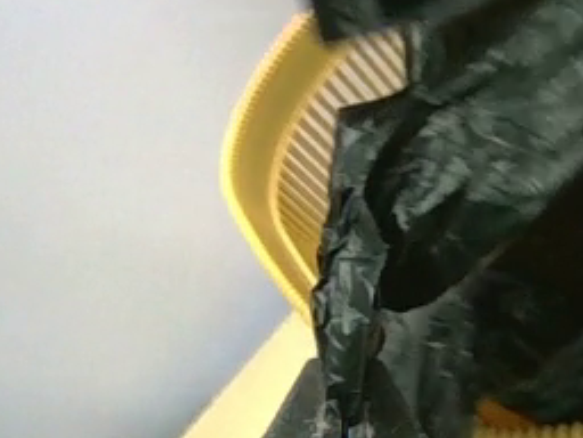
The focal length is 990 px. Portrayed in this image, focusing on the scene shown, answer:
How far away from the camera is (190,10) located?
73.7 cm

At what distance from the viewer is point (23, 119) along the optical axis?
0.71 metres

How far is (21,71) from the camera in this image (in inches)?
27.66

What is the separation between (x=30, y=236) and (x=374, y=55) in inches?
17.34

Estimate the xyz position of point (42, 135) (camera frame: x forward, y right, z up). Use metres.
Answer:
(0.721, -0.176, 0.058)

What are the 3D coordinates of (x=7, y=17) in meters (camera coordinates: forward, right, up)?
(0.688, -0.190, 0.135)

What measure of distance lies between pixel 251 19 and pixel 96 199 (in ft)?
0.58

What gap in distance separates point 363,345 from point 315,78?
0.768 feet

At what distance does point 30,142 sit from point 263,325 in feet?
0.81

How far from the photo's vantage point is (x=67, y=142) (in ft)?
2.39

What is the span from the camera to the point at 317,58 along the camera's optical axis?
360mm

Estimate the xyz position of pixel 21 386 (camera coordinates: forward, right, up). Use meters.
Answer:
(0.770, -0.207, -0.129)

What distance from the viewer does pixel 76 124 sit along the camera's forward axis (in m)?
0.73

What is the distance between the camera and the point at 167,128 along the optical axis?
29.80 inches

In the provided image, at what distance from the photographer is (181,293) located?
0.80m

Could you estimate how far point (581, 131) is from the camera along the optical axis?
0.14 m

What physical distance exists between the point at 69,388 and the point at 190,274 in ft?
0.43
